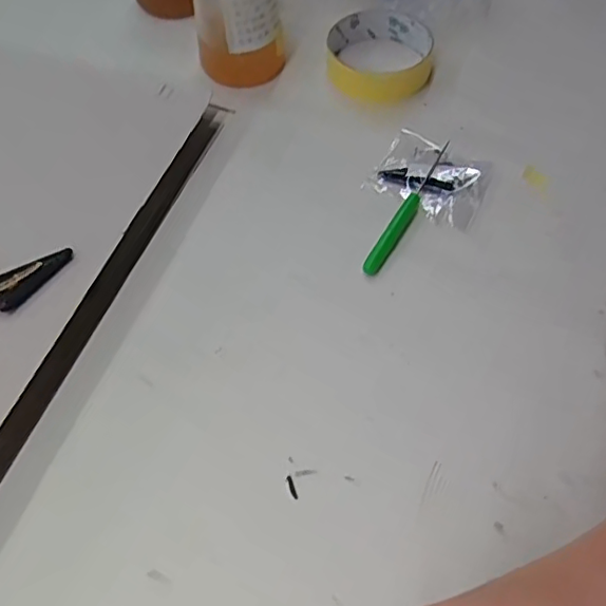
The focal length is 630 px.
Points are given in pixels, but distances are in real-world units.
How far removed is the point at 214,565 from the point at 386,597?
0.08 metres

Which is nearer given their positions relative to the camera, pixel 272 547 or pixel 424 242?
pixel 272 547

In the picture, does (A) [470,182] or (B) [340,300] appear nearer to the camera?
(B) [340,300]

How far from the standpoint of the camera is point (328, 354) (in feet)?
1.16

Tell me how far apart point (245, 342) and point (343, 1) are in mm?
303

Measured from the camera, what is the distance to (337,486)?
31.2cm

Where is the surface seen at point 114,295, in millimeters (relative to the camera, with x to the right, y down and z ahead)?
(-107, -4, 360)

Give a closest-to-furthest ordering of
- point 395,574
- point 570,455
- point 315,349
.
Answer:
point 395,574, point 570,455, point 315,349

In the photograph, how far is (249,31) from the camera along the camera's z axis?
44.6cm

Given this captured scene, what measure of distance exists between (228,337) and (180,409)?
4.9 centimetres

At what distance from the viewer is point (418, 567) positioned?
0.29 metres

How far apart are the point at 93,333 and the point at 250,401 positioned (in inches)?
3.80

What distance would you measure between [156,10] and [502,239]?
340 millimetres

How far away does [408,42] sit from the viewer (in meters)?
0.51

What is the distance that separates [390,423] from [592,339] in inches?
5.12

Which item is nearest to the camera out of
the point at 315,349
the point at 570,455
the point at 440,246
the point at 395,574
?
the point at 395,574

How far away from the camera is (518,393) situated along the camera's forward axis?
341 millimetres

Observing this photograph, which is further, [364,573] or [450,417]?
[450,417]

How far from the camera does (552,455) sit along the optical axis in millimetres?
317

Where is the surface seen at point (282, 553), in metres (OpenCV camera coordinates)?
(-0.010, 0.119, 0.295)

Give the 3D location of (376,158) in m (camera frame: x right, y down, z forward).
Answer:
(0.052, -0.101, 0.439)

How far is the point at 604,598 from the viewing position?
21.1cm

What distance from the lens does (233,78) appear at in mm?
477
